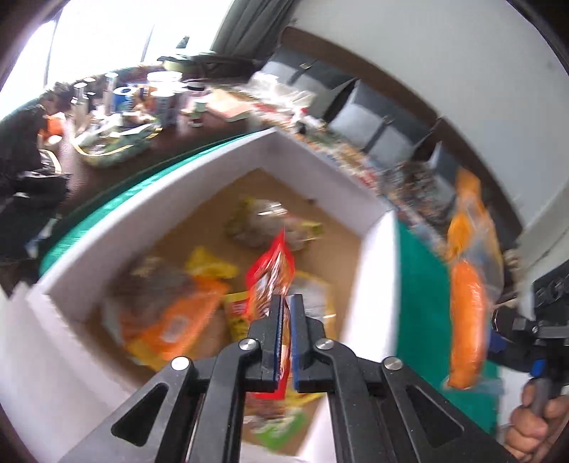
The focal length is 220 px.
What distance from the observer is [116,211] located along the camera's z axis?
161mm

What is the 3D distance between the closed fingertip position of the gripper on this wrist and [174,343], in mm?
133

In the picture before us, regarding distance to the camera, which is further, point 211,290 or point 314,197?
point 314,197

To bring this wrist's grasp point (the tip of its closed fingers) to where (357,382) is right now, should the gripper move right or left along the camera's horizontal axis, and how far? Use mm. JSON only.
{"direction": "right", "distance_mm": 22}

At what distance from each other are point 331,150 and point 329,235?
68.5 cm

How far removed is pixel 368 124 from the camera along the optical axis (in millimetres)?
1086

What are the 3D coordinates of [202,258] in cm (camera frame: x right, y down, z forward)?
(-10.9, 1.8, 26.6)

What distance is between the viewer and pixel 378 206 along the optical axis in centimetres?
40.7

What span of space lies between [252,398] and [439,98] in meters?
1.73

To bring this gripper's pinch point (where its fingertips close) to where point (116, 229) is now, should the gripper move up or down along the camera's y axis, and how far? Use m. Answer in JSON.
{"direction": "up", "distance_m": 0.048}

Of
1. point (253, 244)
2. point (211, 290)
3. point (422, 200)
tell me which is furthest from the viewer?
point (422, 200)

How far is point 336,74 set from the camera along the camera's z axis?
40.92 inches

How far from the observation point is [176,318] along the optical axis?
0.19 meters

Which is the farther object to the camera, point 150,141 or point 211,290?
point 150,141

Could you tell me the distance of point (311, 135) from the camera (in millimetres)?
958

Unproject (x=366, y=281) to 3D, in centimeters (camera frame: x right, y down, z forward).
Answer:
(13.1, 6.1, 34.0)

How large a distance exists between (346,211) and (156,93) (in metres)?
0.62

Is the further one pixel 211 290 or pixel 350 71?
pixel 350 71

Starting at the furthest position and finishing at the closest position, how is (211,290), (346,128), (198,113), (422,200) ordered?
(346,128)
(422,200)
(198,113)
(211,290)

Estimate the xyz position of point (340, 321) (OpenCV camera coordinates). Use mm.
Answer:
(83, 119, 316)

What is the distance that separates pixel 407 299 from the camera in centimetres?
41.6

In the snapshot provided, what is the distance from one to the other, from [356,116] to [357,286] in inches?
45.18

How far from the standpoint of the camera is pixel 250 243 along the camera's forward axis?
0.30m

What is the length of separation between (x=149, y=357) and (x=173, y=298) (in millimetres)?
69

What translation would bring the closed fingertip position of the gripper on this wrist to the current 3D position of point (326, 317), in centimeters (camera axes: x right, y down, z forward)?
(5.5, 6.8, 16.2)

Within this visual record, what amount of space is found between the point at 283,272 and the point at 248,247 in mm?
181

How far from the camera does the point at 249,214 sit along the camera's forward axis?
283 millimetres
